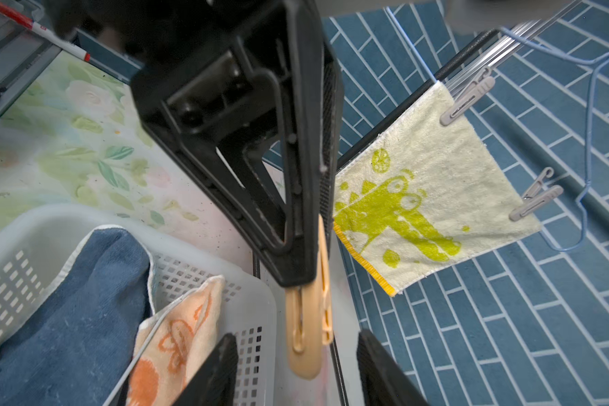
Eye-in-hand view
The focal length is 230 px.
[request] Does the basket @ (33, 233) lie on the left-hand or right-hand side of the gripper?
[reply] left
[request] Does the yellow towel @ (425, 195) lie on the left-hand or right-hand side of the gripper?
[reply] right
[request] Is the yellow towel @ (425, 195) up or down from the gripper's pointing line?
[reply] down
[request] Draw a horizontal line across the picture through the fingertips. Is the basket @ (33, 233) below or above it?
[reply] above
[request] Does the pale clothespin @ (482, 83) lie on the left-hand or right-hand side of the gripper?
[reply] right
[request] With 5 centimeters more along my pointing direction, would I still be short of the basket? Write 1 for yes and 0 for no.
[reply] 1
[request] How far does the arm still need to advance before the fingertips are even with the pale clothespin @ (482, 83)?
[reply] about 23 centimeters
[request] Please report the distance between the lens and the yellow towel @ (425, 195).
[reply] about 33 centimeters
